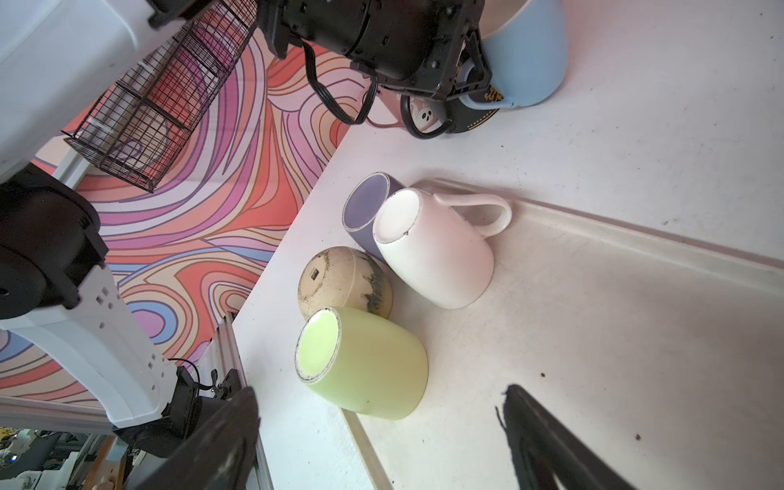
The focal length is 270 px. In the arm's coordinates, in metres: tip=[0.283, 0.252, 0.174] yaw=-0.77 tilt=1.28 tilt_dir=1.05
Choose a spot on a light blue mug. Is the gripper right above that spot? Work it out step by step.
Light blue mug: at (526, 55)
Going straight down, the gripper lands at: (524, 448)
Gap right in the image ≈ 0.125 m
Gap up in the image ≈ 0.272 m
Image right, in the arm's axes = (cos(yaw), sin(yaw)) = (cos(-0.77), sin(-0.77)) = (0.718, -0.696)
Image up, in the arm's axes = (-sin(yaw), cos(yaw)) = (0.696, 0.718)
Move = gap right × image right + gap up × image up = 0.125 × (0.718, -0.696) + 0.272 × (0.696, 0.718) = (0.279, 0.108) m
Target = tip + move = (0.283, 0.252) + (0.279, 0.108) = (0.562, 0.360) m
Distance to move = √(0.279² + 0.108²) = 0.299 m
Lined up (within 0.02 m)? 0.299 ≥ 0.02, so no
